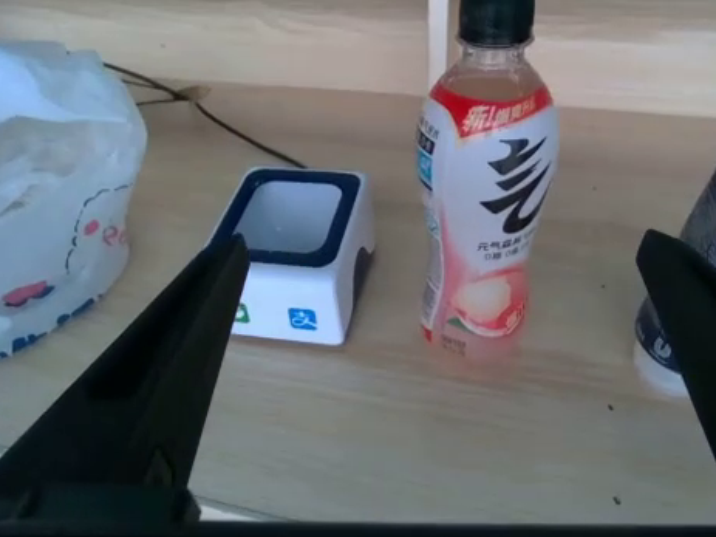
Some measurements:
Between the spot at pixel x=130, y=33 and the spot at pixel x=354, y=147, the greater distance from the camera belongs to the spot at pixel x=130, y=33.
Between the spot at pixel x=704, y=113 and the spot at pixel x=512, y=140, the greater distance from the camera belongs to the spot at pixel x=704, y=113.
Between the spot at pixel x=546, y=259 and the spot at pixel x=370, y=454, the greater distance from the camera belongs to the spot at pixel x=546, y=259.
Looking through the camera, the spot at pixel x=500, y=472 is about 0.26 m away.
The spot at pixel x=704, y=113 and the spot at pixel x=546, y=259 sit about 0.32 m from each other.
